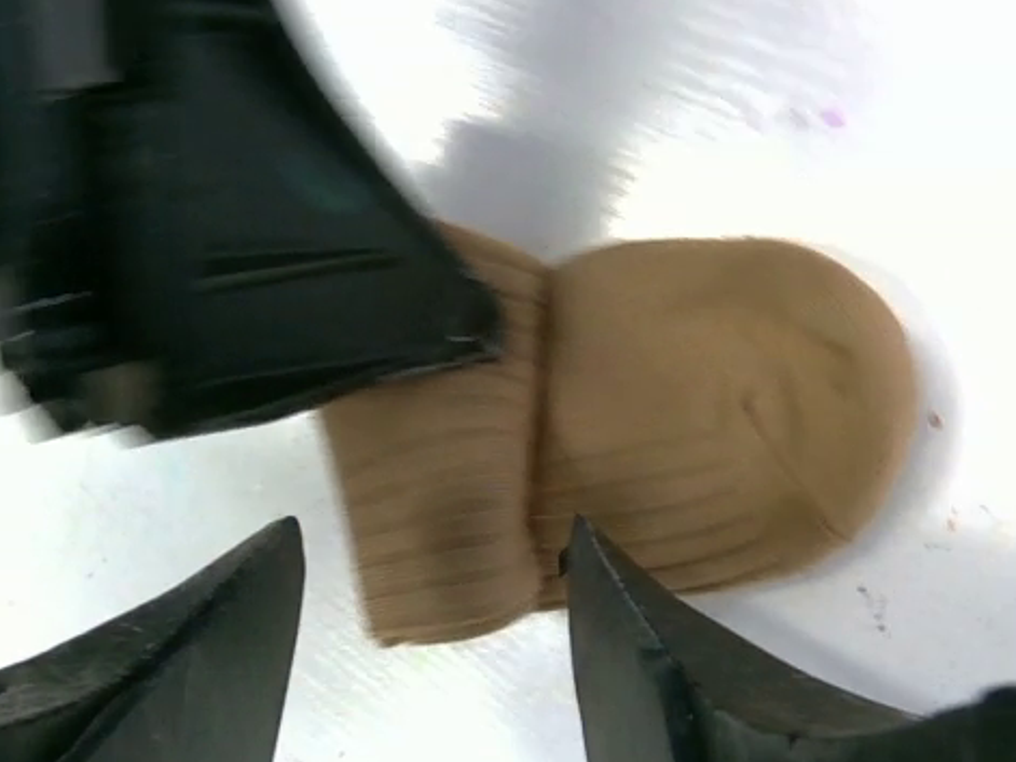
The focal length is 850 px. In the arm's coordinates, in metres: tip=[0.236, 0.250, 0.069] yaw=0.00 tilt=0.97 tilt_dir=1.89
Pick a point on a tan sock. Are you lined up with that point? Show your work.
Tan sock: at (715, 389)
Spot straight below the gripper: (511, 529)
Offset right in the image ≈ 0.041 m
Offset up in the image ≈ 0.030 m
Image right, in the arm's axes = (cos(yaw), sin(yaw)) = (cos(0.00), sin(0.00)) = (1.000, 0.000)
Image up, in the arm's axes = (-sin(yaw), cos(yaw)) = (0.000, 1.000)
Move = offset right × image right + offset up × image up = 0.041 × (1.000, 0.000) + 0.030 × (0.000, 1.000) = (0.041, 0.030) m
Target = tip + move = (0.236, 0.250) + (0.041, 0.030) = (0.277, 0.280) m
Length of the move = √(0.041² + 0.030²) = 0.051 m
Lined up (within 0.02 m)? 0.051 ≥ 0.02, so no
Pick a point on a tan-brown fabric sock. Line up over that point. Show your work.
Tan-brown fabric sock: at (432, 450)
Spot straight below the gripper: (511, 529)
Offset right in the image ≈ -0.014 m
Offset up in the image ≈ 0.017 m
Image right, in the arm's axes = (cos(yaw), sin(yaw)) = (cos(0.00), sin(0.00)) = (1.000, 0.000)
Image up, in the arm's axes = (-sin(yaw), cos(yaw)) = (0.000, 1.000)
Move = offset right × image right + offset up × image up = -0.014 × (1.000, 0.000) + 0.017 × (0.000, 1.000) = (-0.014, 0.017) m
Target = tip + move = (0.236, 0.250) + (-0.014, 0.017) = (0.222, 0.267) m
Length of the move = √((-0.014)² + 0.017²) = 0.022 m
Lined up before the move (within 0.02 m)? 0.022 ≥ 0.02, so no
